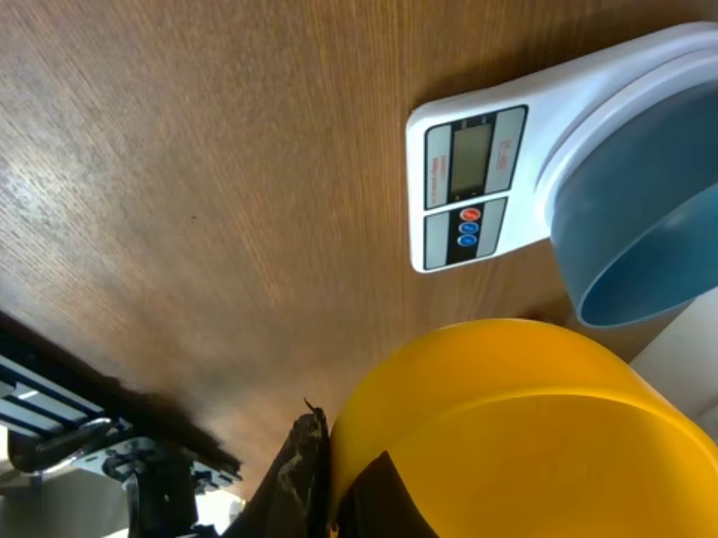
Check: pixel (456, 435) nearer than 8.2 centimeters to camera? no
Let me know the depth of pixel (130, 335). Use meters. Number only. 0.334
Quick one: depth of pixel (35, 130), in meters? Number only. 0.196
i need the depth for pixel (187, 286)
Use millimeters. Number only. 312
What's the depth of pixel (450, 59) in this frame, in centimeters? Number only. 23.9
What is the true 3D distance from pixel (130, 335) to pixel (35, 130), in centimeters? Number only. 17.5
